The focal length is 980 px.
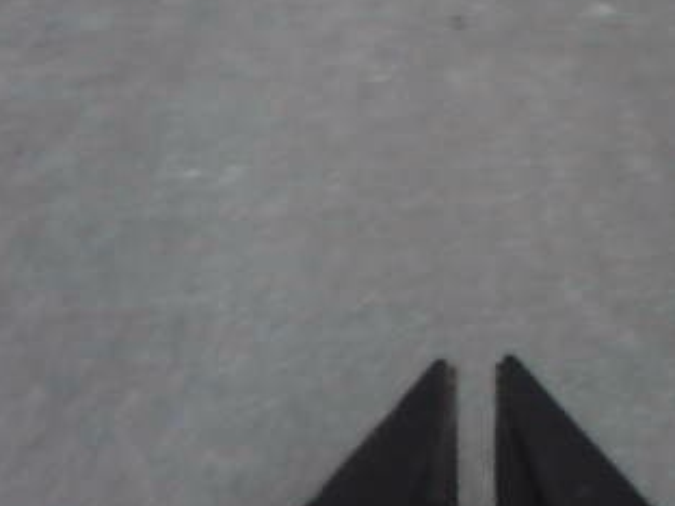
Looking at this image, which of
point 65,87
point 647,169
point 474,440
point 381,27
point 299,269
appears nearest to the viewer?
point 474,440

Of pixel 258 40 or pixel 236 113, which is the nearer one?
pixel 236 113

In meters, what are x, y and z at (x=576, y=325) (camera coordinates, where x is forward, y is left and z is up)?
(0.312, -0.076, -0.024)

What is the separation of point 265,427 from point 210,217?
0.336 feet

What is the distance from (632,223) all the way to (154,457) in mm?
180

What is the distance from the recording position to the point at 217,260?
0.349 m

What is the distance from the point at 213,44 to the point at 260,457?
0.815ft

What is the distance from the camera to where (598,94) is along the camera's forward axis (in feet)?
1.382

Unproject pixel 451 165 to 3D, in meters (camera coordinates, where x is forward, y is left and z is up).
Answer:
(0.384, -0.044, 0.034)

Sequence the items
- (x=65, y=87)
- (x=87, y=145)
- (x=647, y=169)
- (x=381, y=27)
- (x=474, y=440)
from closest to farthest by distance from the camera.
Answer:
1. (x=474, y=440)
2. (x=647, y=169)
3. (x=87, y=145)
4. (x=65, y=87)
5. (x=381, y=27)

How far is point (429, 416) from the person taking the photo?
4.19 inches

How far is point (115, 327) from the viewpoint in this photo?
1.072ft

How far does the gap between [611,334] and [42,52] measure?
301 millimetres

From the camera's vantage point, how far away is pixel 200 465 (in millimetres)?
282

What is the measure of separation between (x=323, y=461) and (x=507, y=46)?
0.252 m

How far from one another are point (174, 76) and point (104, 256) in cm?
12.5

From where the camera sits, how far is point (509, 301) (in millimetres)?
322

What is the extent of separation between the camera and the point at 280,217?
0.366 meters

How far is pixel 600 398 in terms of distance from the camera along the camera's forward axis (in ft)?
0.946

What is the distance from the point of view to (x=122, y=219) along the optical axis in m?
0.370

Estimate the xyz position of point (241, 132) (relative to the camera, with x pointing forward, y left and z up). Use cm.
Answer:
(41.0, 3.9, 5.0)

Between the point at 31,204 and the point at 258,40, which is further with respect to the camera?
the point at 258,40

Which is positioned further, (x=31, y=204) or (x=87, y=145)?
(x=87, y=145)
